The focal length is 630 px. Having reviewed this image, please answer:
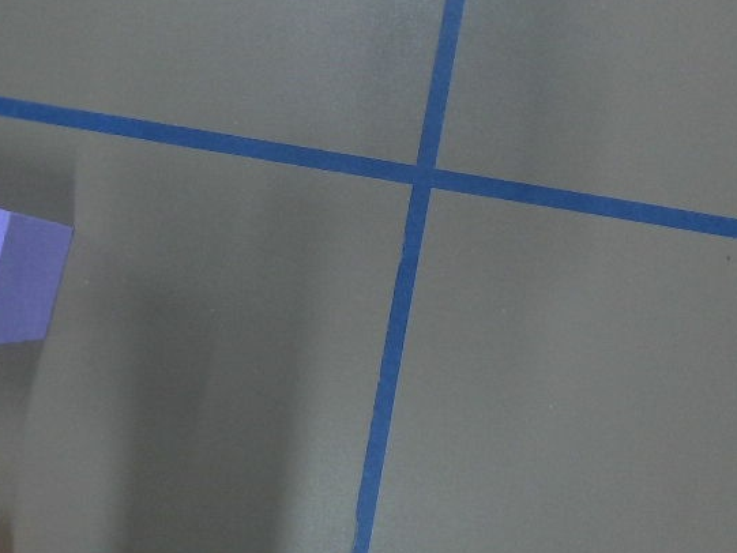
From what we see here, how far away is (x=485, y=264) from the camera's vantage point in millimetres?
333

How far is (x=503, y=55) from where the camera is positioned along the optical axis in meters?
0.337

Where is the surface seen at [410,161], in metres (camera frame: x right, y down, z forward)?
(0.022, -0.061, 0.334)

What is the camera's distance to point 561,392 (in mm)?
332

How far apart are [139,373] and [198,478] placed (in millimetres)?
63

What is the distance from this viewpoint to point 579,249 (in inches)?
13.16

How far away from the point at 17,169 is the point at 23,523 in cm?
18.7

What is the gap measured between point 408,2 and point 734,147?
190 mm

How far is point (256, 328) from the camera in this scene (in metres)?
0.330

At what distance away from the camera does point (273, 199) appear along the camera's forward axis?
332 mm

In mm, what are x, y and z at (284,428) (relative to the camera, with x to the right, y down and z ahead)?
(-44, 80, 328)

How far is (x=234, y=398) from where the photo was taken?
328 millimetres

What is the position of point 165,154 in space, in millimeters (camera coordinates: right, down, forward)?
(-108, -65, 332)

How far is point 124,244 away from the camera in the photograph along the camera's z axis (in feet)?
1.082

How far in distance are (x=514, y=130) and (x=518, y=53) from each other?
41 millimetres

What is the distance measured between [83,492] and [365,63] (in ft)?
0.890

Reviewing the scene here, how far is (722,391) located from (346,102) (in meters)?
0.250

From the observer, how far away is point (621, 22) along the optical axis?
0.339m
